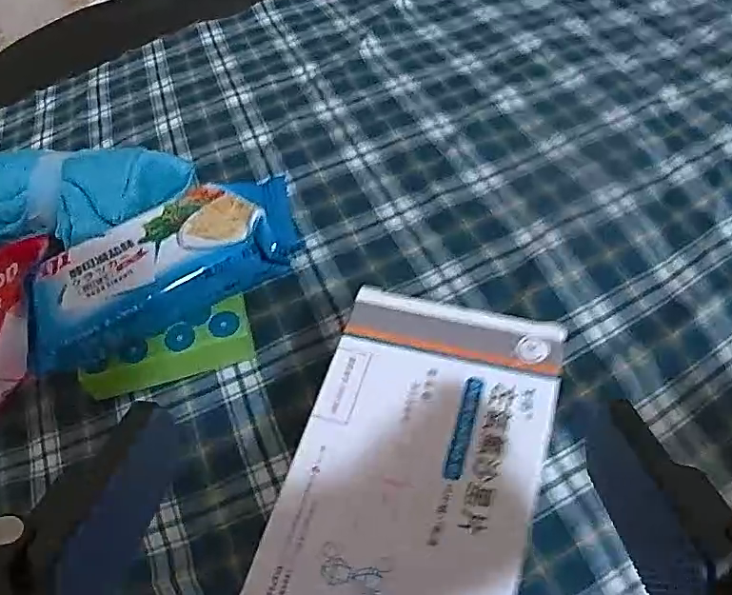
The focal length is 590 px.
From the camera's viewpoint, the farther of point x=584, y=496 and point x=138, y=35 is point x=138, y=35.
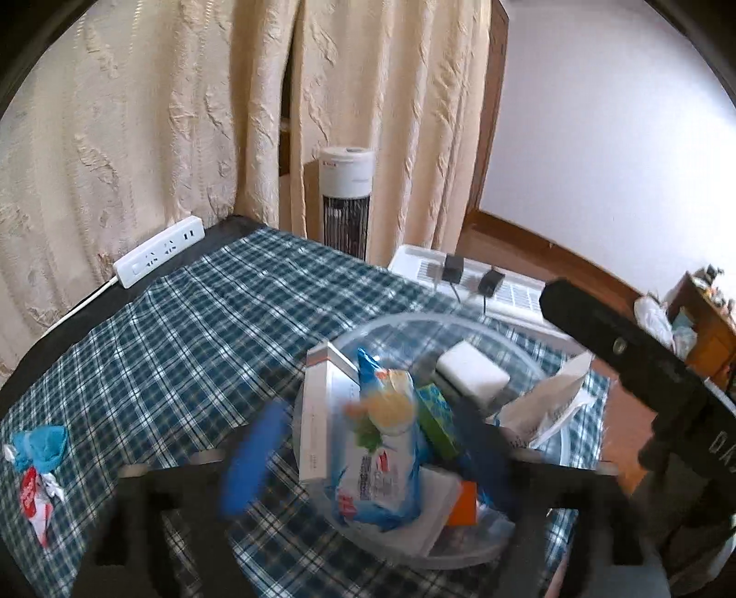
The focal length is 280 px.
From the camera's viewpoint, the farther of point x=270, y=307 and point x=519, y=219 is point x=519, y=219.
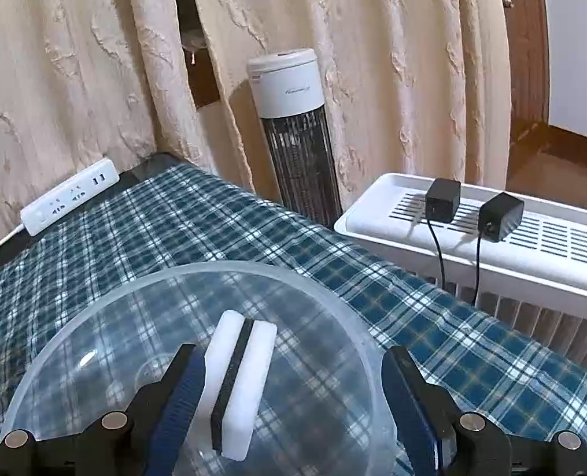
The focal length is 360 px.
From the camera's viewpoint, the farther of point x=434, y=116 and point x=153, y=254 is point x=434, y=116.
